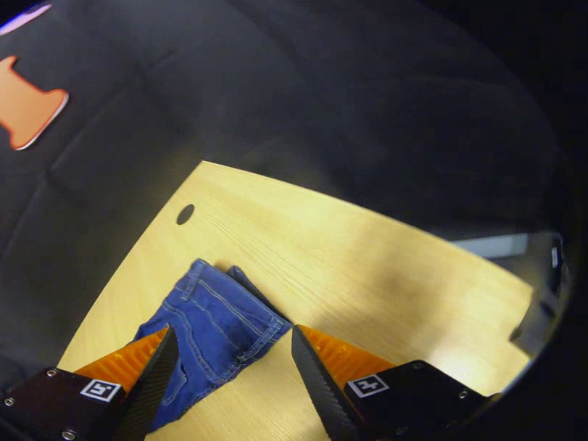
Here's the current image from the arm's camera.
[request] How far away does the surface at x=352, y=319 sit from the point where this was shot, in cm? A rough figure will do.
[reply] Around 18 cm.
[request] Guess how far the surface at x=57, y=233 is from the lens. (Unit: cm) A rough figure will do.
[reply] It's 31 cm away.
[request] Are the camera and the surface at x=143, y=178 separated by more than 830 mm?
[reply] No.
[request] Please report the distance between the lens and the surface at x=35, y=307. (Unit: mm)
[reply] Looks like 279 mm.
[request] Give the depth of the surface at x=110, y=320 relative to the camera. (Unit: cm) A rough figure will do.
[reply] It's about 35 cm away.
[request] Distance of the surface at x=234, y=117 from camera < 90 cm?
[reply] Yes.
